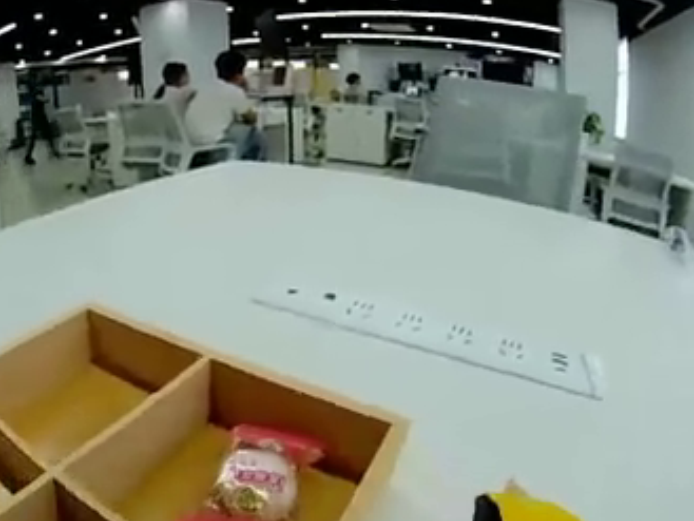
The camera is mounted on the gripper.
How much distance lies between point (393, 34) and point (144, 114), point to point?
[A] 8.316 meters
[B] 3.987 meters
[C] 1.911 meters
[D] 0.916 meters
B
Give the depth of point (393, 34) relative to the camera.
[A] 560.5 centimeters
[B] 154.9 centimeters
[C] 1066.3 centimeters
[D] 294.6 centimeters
A
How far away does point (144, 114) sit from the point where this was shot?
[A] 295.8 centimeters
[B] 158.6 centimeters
A
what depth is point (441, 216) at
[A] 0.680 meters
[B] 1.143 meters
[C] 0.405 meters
A
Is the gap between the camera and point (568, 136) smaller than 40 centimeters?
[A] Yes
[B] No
B
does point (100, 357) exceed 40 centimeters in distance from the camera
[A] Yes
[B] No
B
